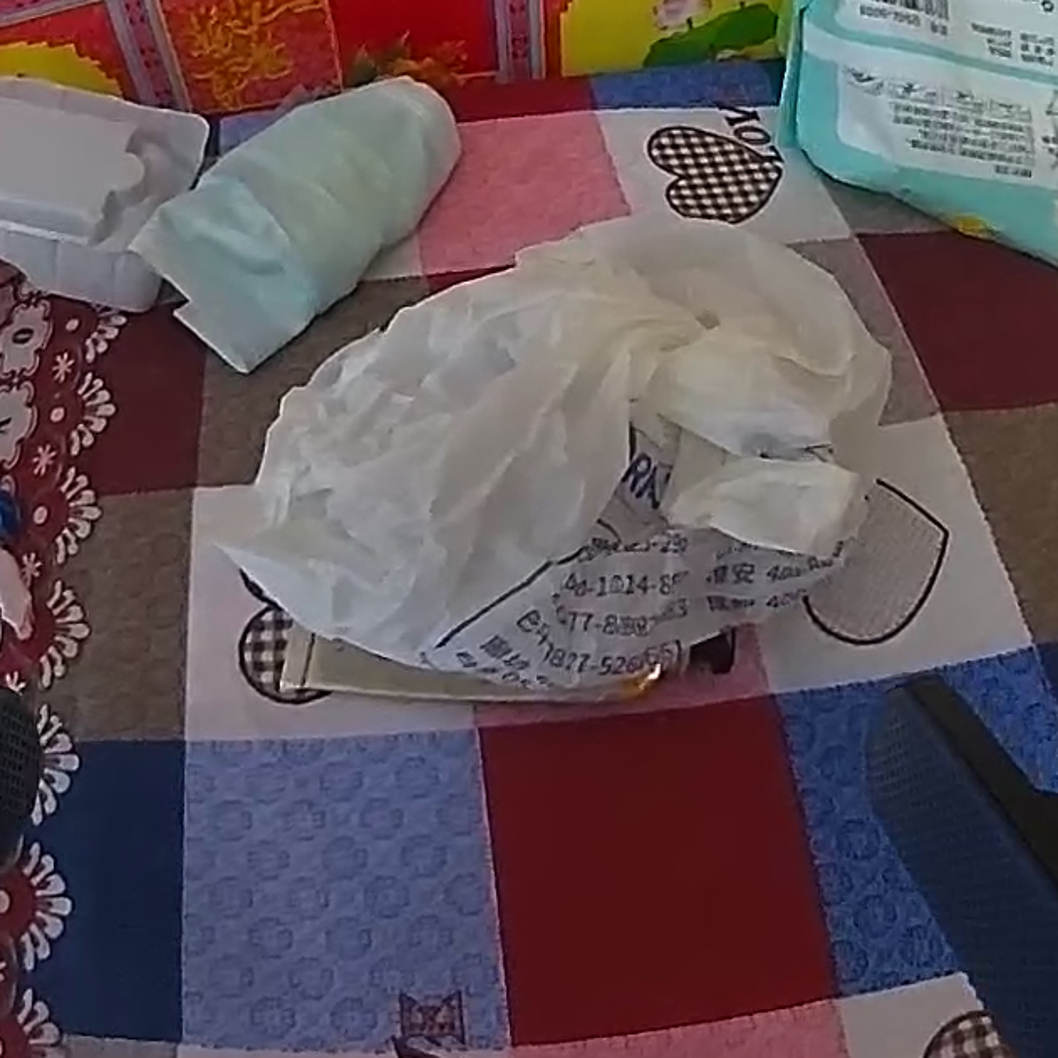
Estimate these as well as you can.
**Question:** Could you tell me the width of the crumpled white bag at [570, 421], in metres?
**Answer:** Around 0.105 metres

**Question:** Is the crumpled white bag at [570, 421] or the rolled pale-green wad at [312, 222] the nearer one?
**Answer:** The crumpled white bag

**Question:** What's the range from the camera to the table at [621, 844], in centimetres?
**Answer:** Around 21.8 centimetres

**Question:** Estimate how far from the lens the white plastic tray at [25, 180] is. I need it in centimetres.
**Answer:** Around 32.0 centimetres

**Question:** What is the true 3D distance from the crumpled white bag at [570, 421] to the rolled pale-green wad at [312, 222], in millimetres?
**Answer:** Around 133 millimetres

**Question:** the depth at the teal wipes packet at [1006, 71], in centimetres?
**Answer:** Around 30.1 centimetres

